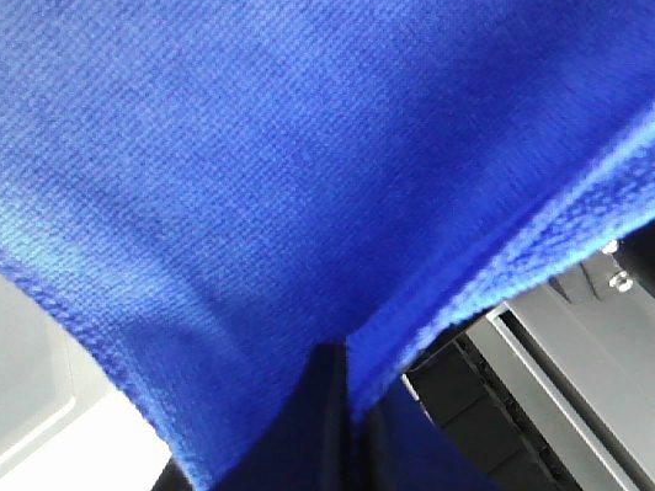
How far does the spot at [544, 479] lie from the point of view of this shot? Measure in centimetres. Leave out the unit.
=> 30.3
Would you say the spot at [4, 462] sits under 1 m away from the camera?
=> yep
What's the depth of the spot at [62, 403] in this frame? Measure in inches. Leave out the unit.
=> 29.7
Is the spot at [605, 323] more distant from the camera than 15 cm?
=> yep
